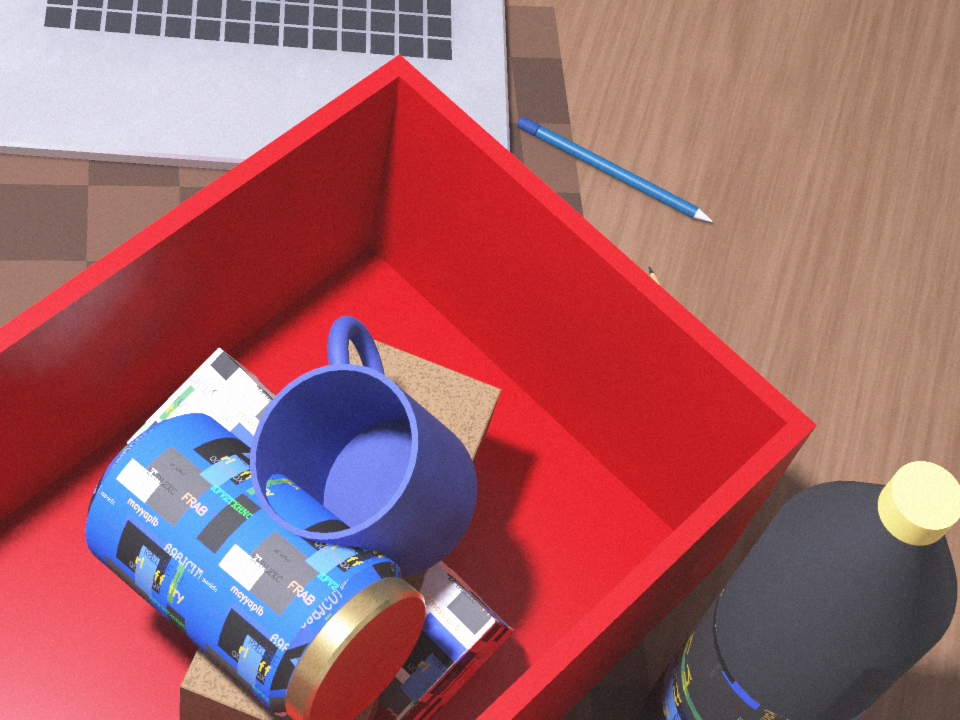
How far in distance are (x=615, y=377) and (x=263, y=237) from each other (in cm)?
20.8

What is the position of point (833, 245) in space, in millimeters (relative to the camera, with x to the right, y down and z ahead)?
(231, -75, 1147)

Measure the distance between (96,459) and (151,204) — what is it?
0.179 m

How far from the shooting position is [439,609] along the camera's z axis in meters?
0.878

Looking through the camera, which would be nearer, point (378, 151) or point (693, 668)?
point (693, 668)

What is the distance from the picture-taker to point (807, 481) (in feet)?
3.466

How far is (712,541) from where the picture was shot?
0.894m

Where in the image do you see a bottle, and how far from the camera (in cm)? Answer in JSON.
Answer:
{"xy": [823, 606], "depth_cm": 73.8}

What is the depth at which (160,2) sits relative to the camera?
3.751 feet

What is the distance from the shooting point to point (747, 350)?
109.6 centimetres

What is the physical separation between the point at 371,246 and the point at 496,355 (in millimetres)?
108

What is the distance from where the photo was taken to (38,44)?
3.651 ft

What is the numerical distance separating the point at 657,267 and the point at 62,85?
0.392m

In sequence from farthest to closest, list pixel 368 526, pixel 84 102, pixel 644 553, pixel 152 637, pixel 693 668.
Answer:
pixel 84 102
pixel 644 553
pixel 152 637
pixel 693 668
pixel 368 526

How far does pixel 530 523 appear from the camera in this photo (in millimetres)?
1010

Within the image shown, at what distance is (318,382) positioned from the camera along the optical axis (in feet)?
2.705

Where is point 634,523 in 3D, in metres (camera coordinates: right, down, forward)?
(0.090, 0.095, 1.020)

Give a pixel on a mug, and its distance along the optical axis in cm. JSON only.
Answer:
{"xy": [367, 457], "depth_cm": 88.3}

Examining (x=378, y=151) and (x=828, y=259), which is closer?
(x=378, y=151)
